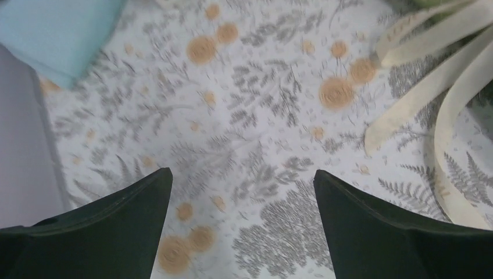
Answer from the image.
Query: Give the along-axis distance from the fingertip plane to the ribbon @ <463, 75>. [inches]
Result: Roughly 5.5in
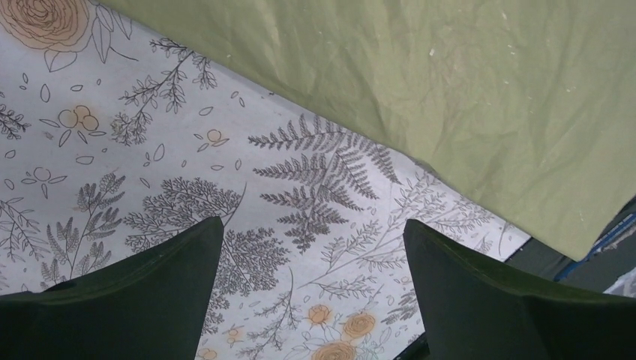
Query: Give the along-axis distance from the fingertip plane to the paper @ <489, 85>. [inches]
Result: Roughly 3.5in
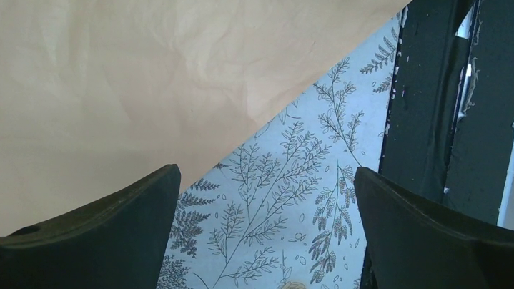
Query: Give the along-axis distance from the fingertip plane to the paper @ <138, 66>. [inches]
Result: Roughly 4.1in
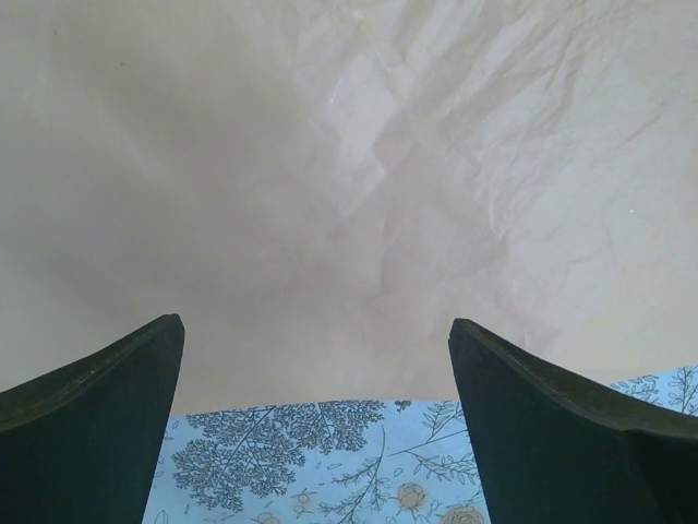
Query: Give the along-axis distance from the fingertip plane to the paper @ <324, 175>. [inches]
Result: Roughly 4.0in
